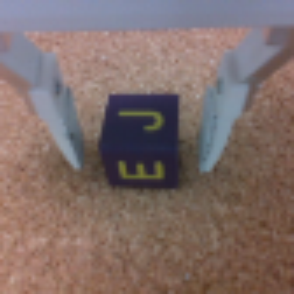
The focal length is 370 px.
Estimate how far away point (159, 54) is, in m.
0.26
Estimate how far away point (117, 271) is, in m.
0.17
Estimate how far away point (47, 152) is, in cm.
21.7
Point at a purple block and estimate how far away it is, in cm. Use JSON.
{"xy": [138, 141], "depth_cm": 17.0}
